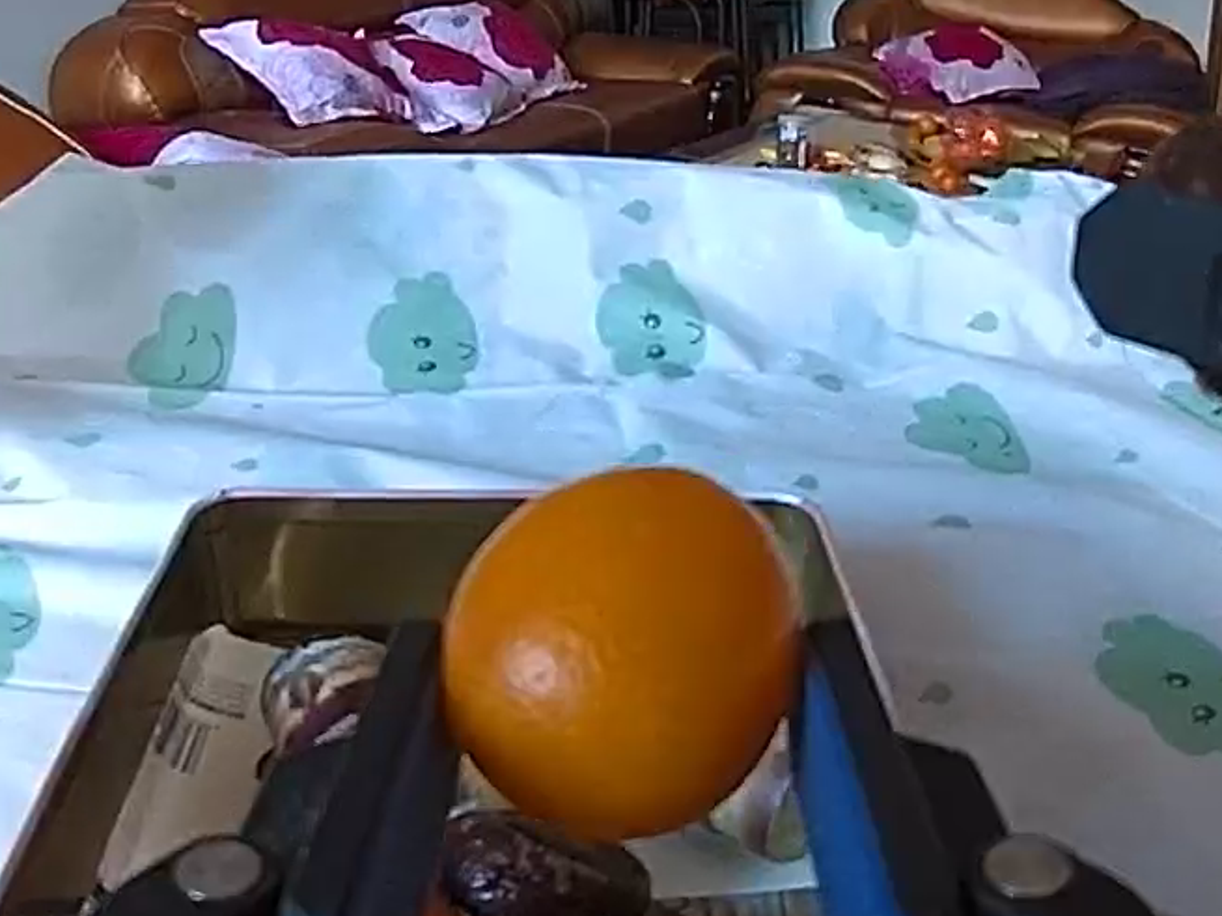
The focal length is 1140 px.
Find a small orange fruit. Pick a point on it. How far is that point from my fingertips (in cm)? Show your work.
Where the fingertips would meet: at (620, 664), depth ≈ 13.1 cm
Small orange fruit: at (618, 652), depth ≈ 10.3 cm
Forward = object depth - fingertip depth = 10.3 - 13.1 = -2.8 cm
Right of the fingertips ≈ 0.0 cm
Down from the fingertips ≈ -0.9 cm
Distance = √(forward² + right² + down²) = √((-2.8)² + 0.0² + (-0.9)²) = 2.9 cm
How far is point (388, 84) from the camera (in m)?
2.66
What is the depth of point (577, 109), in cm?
308.9
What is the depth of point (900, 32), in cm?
394.1
